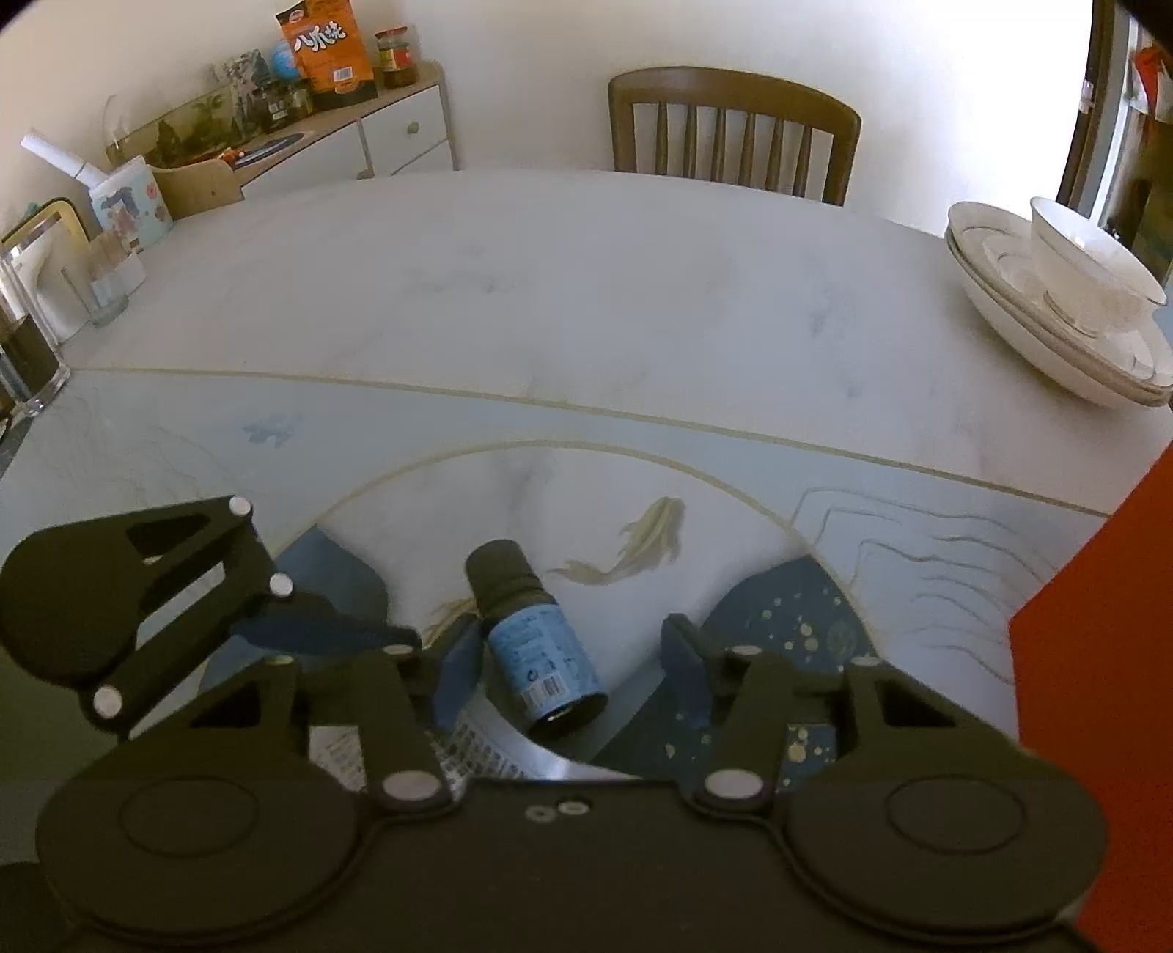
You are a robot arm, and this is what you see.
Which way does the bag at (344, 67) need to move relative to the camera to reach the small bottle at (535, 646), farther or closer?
closer

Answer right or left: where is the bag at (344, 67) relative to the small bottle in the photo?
left

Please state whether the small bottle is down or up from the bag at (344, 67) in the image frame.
down

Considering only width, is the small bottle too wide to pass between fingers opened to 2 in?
no

